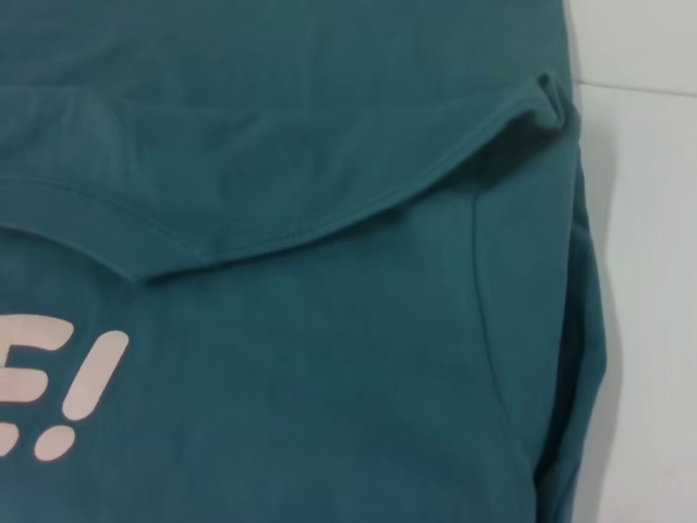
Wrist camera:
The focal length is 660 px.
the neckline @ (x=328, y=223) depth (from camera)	27 centimeters.
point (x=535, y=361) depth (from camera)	22 centimeters.
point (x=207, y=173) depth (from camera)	29 centimeters.
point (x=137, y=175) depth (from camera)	29 centimeters.
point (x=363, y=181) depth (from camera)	28 centimeters.
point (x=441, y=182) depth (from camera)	27 centimeters.
